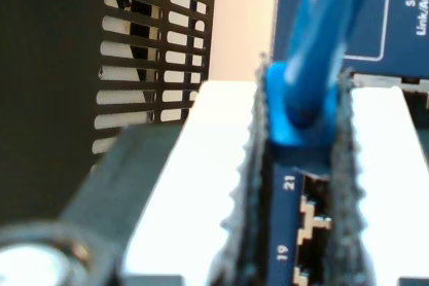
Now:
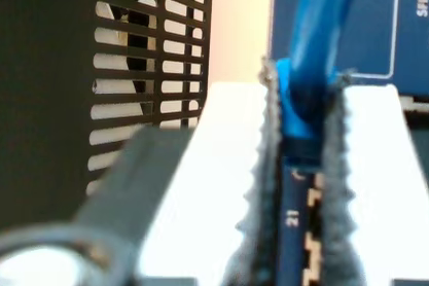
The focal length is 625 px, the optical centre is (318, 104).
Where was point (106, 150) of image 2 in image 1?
[109, 135]
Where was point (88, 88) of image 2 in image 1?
[95, 74]
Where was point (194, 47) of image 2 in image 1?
[197, 39]
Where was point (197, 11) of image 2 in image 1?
[200, 4]
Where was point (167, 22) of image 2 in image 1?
[171, 13]
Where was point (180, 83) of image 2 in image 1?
[182, 74]
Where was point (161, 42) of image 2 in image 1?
[164, 33]
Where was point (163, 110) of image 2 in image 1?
[164, 99]
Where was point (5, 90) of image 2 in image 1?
[17, 71]
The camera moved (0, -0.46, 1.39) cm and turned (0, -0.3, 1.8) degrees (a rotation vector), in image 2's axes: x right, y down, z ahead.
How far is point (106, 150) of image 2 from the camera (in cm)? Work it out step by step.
Match in image 1: (109, 135)
Lens distortion: small
Corrected for the turn = (109, 135) rotated by (0, 0.3, -1.8) degrees = (114, 141)
Disparity in y = 141 − 150 = -9 px, too small to triangulate
Depth ≈ 38.2 cm
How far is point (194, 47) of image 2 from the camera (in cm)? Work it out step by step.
Match in image 1: (197, 39)
Lens distortion: small
Corrected for the turn = (197, 39) rotated by (0, 0.3, -1.8) degrees = (198, 43)
Disparity in x = 198 − 194 = 4 px, too small to triangulate
Depth ≈ 52.7 cm
